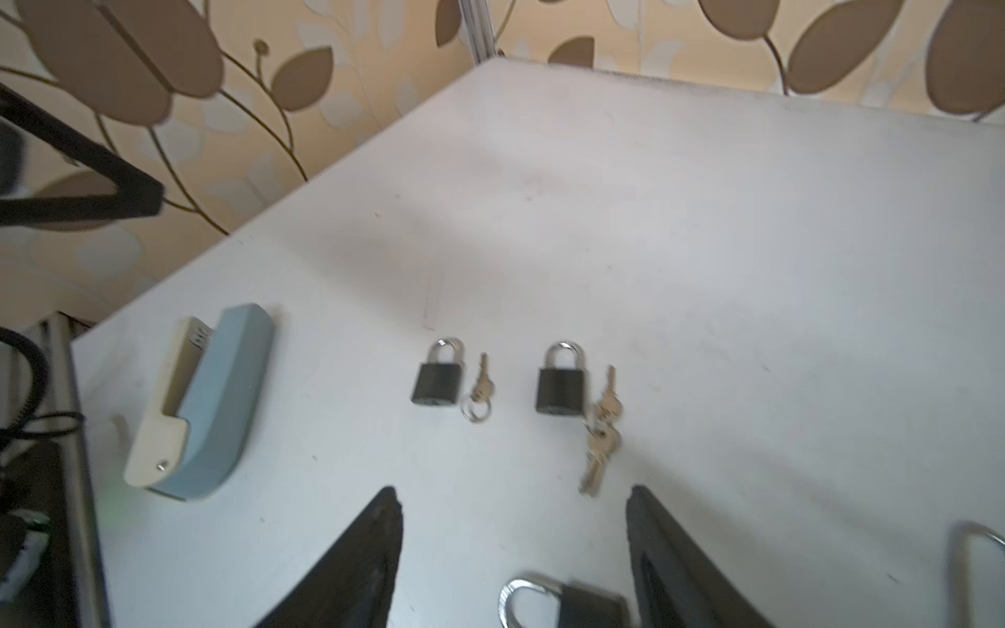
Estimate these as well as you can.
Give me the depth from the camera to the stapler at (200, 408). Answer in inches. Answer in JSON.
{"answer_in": 10.1}
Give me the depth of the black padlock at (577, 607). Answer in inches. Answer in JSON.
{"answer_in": 6.8}
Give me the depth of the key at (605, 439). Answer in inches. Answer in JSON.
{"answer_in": 8.7}
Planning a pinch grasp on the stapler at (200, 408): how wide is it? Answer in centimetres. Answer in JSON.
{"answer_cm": 7.5}
